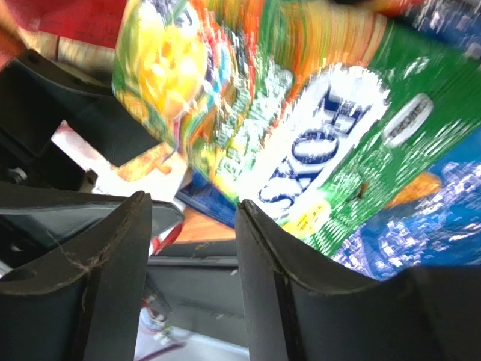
Operator: What lateral correction lines the TCP up with the blue bag at (x=463, y=186)?
Robot: Right: 102 mm.
Operator: Would the hand remain short of the green-yellow bag at (x=264, y=96) following a 20 mm forward move along its axis? (yes/no)
Robot: Yes.
Operator: Horizontal alignment with the green-yellow bag at (x=264, y=96) requires moving which way, left or right?
Robot: Right.
Operator: the depth at the blue bag at (x=463, y=186)?
Robot: 143 mm.
